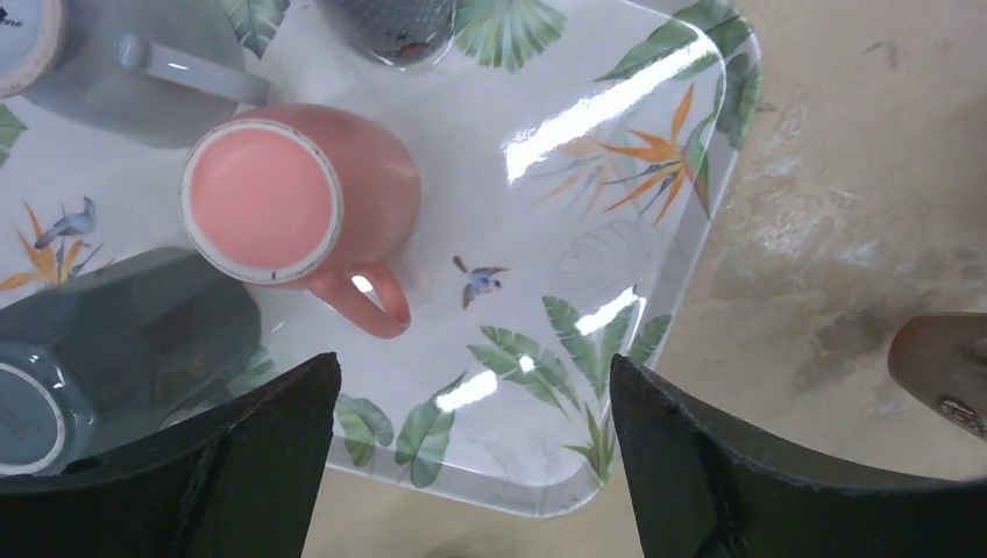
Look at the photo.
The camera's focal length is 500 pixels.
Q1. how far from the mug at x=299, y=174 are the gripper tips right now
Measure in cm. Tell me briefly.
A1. About 8.9 centimetres.

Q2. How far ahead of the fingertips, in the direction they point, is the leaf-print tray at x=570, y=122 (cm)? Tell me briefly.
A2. The leaf-print tray is 16.2 centimetres ahead.

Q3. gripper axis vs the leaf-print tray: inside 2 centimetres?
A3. No

